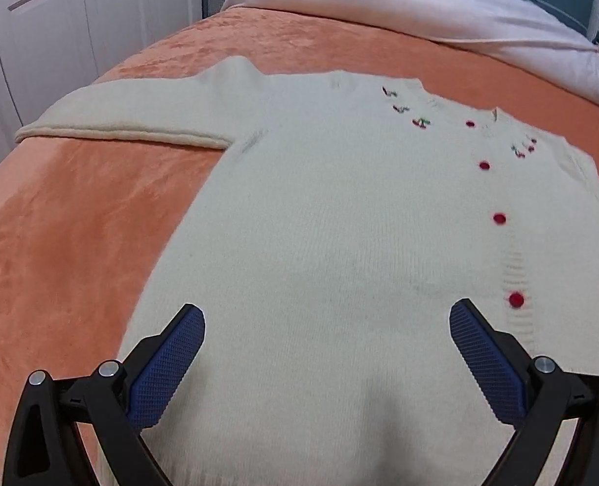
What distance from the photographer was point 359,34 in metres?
0.574

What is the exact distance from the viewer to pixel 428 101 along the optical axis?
0.345 meters

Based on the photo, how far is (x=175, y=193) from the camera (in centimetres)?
23.4

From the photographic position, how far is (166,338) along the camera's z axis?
0.089 m

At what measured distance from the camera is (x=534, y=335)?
157 mm

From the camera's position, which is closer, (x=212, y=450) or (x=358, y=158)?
(x=212, y=450)

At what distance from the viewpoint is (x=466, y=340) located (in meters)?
0.091

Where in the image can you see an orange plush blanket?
[56,240]

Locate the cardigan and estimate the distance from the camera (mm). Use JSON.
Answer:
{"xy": [350, 250], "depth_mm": 198}

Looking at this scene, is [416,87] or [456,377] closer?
[456,377]

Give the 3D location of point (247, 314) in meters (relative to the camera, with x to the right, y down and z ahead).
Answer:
(-0.030, 0.041, 0.167)

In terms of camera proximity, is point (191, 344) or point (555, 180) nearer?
point (191, 344)

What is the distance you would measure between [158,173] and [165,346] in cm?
20.6

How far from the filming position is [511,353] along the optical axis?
6.8cm

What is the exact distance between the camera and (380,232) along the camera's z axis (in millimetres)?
208

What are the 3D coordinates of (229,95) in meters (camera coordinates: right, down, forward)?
(-0.079, -0.159, 0.295)

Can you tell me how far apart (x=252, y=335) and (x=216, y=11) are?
182.8cm

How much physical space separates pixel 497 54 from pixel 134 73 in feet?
3.118

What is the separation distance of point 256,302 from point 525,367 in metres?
0.140
